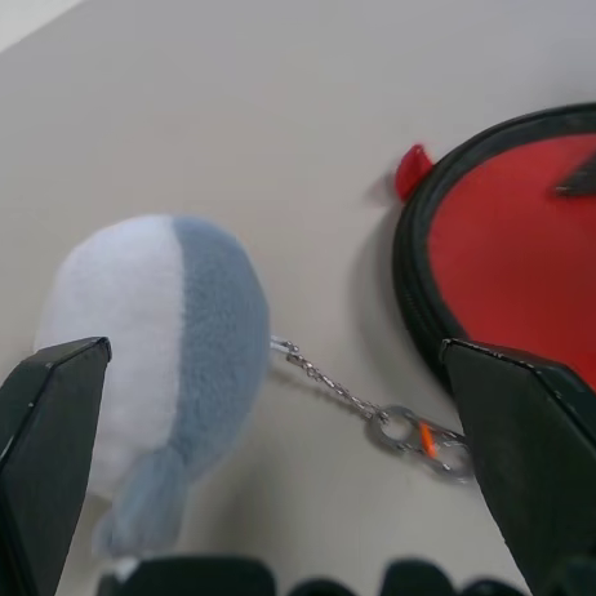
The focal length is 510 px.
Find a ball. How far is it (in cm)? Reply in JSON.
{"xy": [152, 336], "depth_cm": 12.3}
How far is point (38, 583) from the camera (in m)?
0.07
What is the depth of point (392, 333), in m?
0.18
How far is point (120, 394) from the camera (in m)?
0.12
